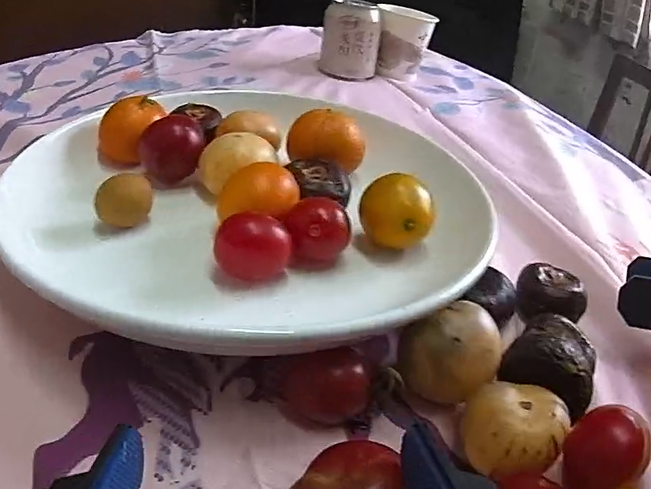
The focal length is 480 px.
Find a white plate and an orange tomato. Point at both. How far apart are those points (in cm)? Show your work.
White plate: at (150, 284), depth ~ 19.8 cm
Orange tomato: at (261, 187), depth ~ 20.8 cm
Offset across the image ~ 6.5 cm
Depth offset = 20.8 - 19.8 = 1.0 cm
Distance = sqrt(offset across the image**2 + depth offset**2) = sqrt(6.5**2 + 1.0**2) = 6.6 cm
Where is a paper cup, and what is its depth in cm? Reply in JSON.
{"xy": [406, 30], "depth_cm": 44.8}
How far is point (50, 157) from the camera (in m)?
0.247
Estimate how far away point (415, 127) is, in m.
0.388
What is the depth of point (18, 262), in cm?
15.5
